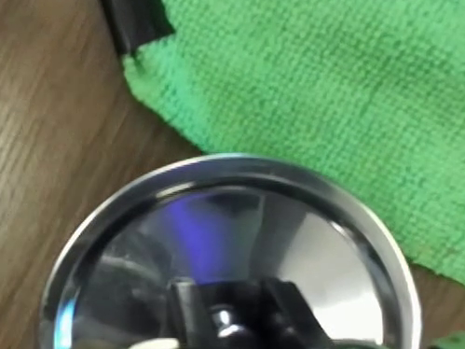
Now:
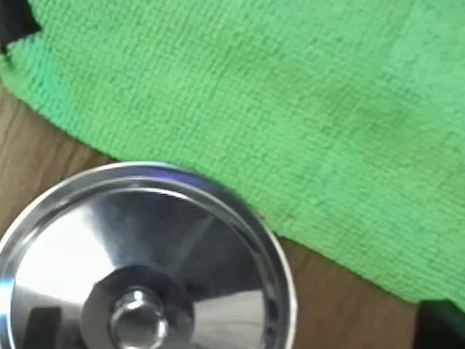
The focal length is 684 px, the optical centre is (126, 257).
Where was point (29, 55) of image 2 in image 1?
[162, 59]
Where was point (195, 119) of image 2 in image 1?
[343, 138]
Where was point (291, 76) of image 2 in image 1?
[457, 92]
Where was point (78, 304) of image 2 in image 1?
hidden
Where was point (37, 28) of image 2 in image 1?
[171, 30]
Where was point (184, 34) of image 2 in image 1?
[335, 42]
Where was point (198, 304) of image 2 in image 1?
hidden
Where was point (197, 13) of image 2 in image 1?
[352, 18]
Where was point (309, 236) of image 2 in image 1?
out of view
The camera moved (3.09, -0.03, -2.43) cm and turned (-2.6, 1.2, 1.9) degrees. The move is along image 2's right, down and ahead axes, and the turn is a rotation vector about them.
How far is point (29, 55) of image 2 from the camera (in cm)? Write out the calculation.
Match in image 1: (162, 59)
Lens distortion: small
Corrected for the turn = (162, 59) rotated by (2.6, -1.2, -1.9) degrees = (141, 24)
Parallax in x = 141 - 29 = 112 px
Pixels from centre = 141 - 126 = 15 px
Depth = (focal length · move right - pixels from centre · move ahead) / parallax = (684 · 3.09 - 15 · (-2.43)) / 112 = (2113.56 - (-36.45)) / 112 = 2150.01 / 112 = 19.2 cm
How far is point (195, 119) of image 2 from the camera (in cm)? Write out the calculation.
Match in image 1: (343, 138)
Lens distortion: small
Corrected for the turn = (343, 138) rotated by (2.6, -1.2, -1.9) degrees = (325, 100)
Parallax in x = 325 - 195 = 130 px
Pixels from centre = 325 - 126 = 199 px
Depth = (focal length · move right - pixels from centre · move ahead) / parallax = (684 · 3.09 - 199 · (-2.43)) / 130 = (2113.56 - (-483.57)) / 130 = 2597.13 / 130 = 20.0 cm
